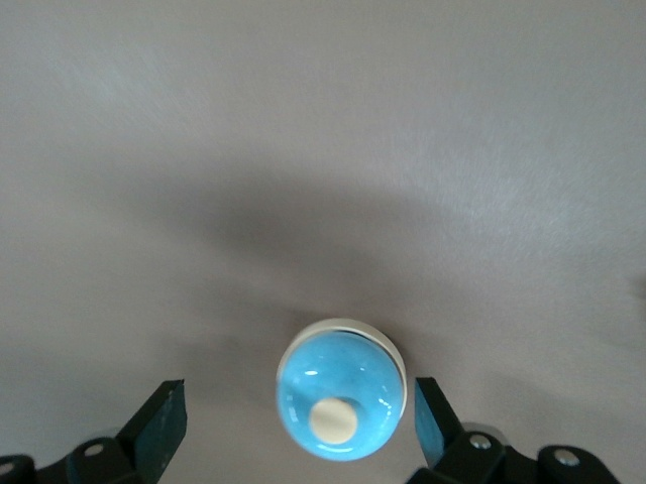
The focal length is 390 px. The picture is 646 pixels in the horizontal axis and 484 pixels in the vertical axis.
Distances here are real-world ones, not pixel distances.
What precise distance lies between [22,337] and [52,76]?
148 millimetres

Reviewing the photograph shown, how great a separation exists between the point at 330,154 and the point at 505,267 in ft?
0.317

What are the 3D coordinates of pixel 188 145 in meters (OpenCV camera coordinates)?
(-0.069, -0.050, 0.197)

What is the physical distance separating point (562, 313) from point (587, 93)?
0.097 m

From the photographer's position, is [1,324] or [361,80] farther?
[1,324]

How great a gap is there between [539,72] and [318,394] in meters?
0.167

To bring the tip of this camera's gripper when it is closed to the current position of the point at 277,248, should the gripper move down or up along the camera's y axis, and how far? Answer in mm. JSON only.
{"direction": "up", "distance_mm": 57}

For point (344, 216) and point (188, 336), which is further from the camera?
point (188, 336)

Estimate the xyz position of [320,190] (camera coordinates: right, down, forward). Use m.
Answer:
(-0.002, -0.026, 0.189)

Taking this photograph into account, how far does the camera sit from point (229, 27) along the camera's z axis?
0.615 feet

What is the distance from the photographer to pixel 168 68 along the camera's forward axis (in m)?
0.194

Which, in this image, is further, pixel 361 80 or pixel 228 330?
pixel 228 330

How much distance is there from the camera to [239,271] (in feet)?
0.655

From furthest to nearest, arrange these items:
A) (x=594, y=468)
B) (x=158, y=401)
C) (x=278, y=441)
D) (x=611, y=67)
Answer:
(x=278, y=441), (x=611, y=67), (x=158, y=401), (x=594, y=468)

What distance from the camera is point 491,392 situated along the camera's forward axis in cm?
18.6

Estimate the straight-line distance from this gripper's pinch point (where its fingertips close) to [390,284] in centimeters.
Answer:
6.3

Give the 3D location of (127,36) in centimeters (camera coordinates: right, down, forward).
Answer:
(-10.0, -10.5, 19.6)

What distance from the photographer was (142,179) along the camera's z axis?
203 mm

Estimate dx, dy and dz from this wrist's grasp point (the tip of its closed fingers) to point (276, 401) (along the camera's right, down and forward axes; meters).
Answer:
(-0.015, 0.023, 0.040)

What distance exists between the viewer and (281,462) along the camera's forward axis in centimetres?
20.8

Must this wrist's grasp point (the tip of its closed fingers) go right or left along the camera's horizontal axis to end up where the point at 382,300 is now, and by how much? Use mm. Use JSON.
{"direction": "right", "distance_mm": 38}

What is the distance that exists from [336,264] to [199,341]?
3.36 inches

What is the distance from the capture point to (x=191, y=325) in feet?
0.679

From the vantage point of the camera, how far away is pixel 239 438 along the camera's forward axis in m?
0.210

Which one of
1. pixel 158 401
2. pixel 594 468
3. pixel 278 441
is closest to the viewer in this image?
pixel 594 468

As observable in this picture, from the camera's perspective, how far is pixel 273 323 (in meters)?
0.199

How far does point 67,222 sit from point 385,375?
186 millimetres
